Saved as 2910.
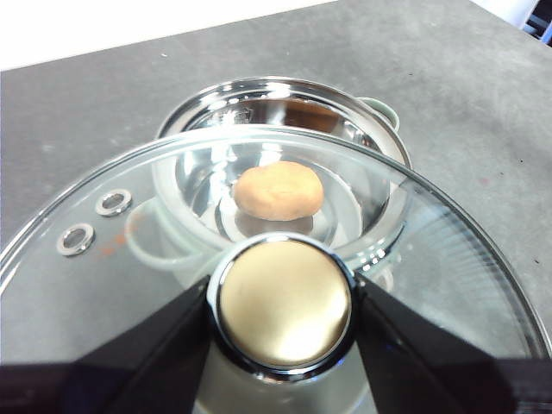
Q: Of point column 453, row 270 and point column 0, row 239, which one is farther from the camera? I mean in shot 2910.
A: point column 0, row 239
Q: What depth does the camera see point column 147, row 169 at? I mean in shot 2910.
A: 20.5 centimetres
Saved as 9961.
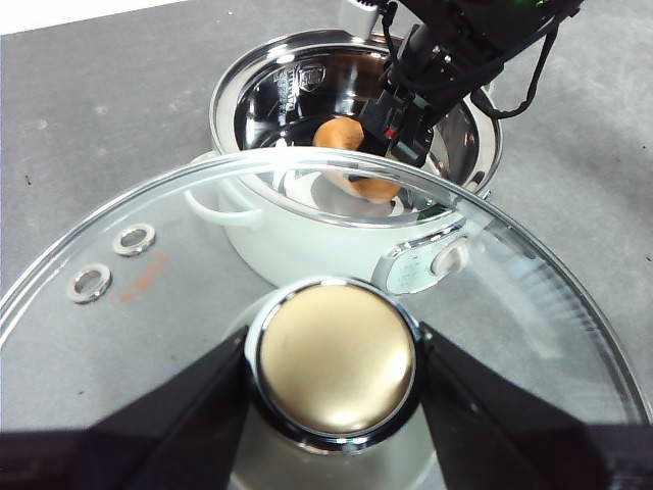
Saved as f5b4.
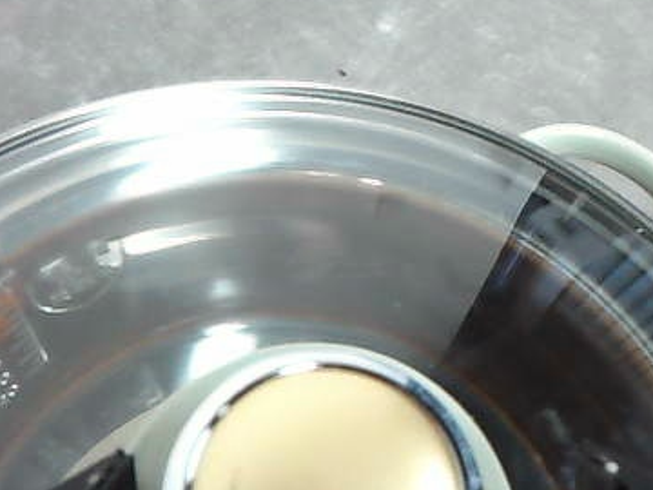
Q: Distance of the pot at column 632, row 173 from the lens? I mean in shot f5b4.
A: 24.3 centimetres
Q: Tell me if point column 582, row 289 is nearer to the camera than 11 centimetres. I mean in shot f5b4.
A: no
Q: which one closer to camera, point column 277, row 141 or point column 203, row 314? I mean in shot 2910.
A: point column 203, row 314
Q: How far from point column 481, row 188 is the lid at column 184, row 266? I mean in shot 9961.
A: 27.8 centimetres
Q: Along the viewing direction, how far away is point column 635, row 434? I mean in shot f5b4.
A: 21.5 centimetres
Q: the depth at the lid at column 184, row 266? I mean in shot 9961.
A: 44.4 centimetres
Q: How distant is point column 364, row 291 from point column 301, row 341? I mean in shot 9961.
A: 2.1 centimetres
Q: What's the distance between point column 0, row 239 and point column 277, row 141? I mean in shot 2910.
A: 37.2 centimetres
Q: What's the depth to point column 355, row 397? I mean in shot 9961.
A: 10.1 centimetres
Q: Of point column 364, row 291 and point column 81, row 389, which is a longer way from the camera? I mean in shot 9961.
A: point column 81, row 389
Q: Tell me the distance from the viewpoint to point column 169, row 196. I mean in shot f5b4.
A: 21.9 centimetres
